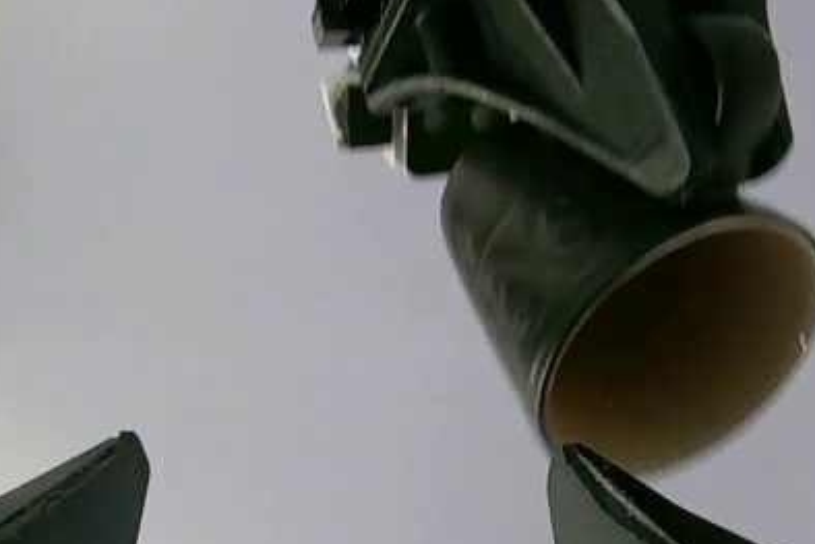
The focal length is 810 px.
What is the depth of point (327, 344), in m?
0.788
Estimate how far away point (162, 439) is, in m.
0.865
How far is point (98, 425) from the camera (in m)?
0.912
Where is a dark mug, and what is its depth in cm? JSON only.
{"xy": [644, 317], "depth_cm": 19.5}
